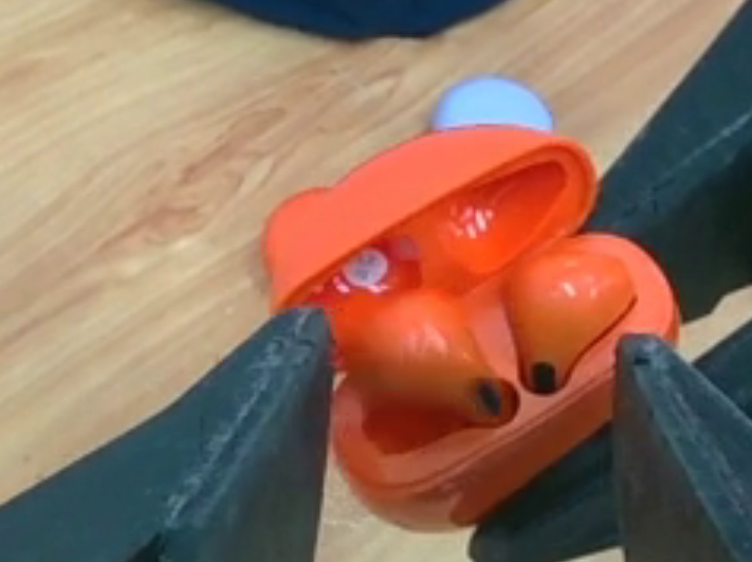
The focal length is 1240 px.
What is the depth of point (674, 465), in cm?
9.8
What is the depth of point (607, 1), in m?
0.582
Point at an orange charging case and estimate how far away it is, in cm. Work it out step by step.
Position in the image: (445, 204)
Edges: (393, 148), (547, 465)
Span in the image = √((547 - 393)² + (465 - 148)²) = 352 px
Physical span ≈ 4.5 cm
Depth = focal length × physical span / span in the image = 1240 × 4.5 / 352 = 15.9 cm
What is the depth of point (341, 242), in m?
0.151
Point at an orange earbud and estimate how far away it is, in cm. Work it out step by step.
Position in the image: (572, 290)
Edges: (518, 350), (602, 255)
Span in the image = √((602 - 518)² + (350 - 255)²) = 127 px
Physical span ≈ 1.6 cm
Depth = focal length × physical span / span in the image = 1240 × 1.6 / 127 = 15.6 cm
